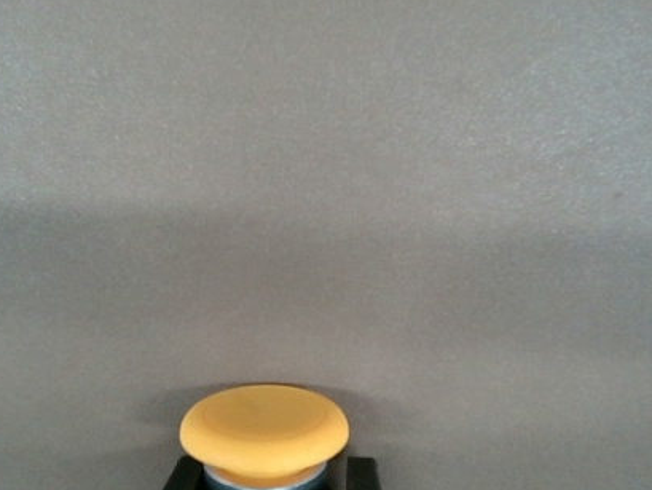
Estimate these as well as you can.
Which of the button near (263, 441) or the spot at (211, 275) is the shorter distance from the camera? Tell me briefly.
The button near (263, 441), by the look of it.

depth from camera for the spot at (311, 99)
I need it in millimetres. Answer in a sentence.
I'd estimate 151 millimeters.

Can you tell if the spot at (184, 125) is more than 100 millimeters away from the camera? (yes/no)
Yes.

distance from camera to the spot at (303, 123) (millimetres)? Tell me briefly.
Looks like 151 millimeters.

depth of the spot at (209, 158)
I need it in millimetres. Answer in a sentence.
That's 152 millimeters.

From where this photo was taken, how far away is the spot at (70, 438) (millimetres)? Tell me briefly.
Roughly 158 millimeters.

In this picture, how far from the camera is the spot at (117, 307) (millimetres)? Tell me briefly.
155 millimeters.

